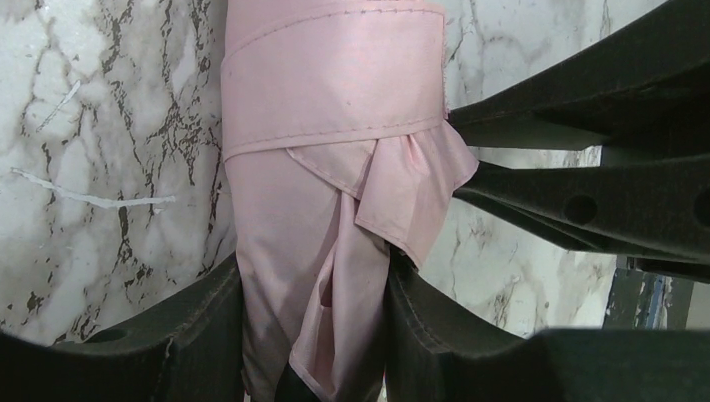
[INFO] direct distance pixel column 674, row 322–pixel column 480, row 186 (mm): 317
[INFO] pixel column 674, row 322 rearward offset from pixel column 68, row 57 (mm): 238
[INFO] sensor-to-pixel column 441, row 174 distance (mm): 116
